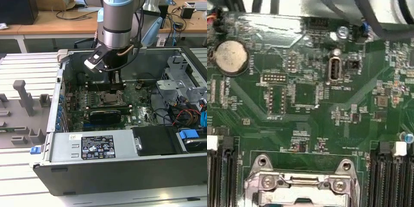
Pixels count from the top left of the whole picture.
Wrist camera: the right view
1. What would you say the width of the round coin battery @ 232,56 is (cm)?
Around 2.3 centimeters.
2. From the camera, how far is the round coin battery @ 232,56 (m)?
Around 0.183 meters.
